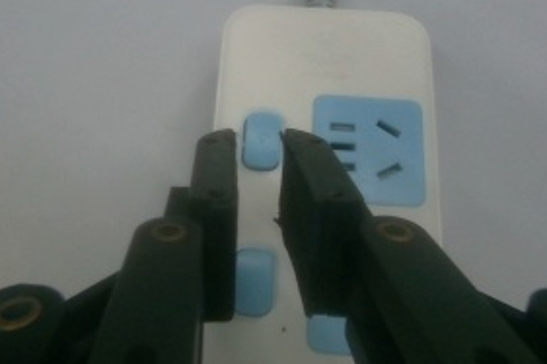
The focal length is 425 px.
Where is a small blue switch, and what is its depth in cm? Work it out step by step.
Location: (261, 145)
Edges: (259, 170), (263, 112)
Size in pixels = √((263 − 259)² + (170 − 112)²) = 58 px
Actual size ≈ 1.9 cm
Depth = focal length × actual size ÷ size in pixels = 425 × 1.9 ÷ 58 = 13.9 cm
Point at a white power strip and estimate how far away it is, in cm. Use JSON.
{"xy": [325, 49], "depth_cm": 14.2}
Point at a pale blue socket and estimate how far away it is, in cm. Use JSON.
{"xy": [368, 152], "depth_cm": 13.1}
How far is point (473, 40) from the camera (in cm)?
17.3
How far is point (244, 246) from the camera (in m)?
0.12
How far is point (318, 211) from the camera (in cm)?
7.2
